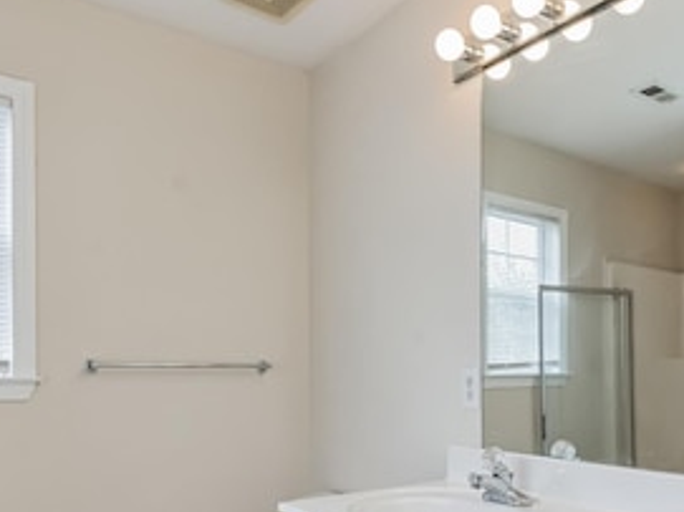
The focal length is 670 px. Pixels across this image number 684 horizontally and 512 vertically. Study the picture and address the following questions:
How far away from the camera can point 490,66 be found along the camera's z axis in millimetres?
1922

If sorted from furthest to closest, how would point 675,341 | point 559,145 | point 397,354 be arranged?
point 397,354 > point 559,145 > point 675,341

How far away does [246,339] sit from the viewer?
262 cm

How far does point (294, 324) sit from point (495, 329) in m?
1.10

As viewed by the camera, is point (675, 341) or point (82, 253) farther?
point (82, 253)

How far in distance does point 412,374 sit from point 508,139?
0.78 m

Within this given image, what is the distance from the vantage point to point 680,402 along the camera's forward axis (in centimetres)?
132

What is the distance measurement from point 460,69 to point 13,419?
174cm

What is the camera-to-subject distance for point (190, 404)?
2.48 meters

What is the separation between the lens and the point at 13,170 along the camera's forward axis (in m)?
2.35

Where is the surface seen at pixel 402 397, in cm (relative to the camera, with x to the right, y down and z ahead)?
(21, 47, 215)

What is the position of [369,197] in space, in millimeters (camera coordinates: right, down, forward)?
(116, -189, 2427)

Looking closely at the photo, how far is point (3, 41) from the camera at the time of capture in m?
2.41

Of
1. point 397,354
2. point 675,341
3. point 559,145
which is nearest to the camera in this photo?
point 675,341

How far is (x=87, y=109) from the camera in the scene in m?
2.48

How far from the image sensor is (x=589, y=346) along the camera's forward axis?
1589 millimetres

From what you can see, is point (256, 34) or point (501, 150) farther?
point (256, 34)

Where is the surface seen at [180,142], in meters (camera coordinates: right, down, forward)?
(-0.55, -0.38, 2.62)

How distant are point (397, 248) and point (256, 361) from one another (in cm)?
77

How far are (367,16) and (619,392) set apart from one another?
1.58m

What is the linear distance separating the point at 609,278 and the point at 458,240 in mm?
530

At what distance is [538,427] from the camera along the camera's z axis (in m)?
1.66
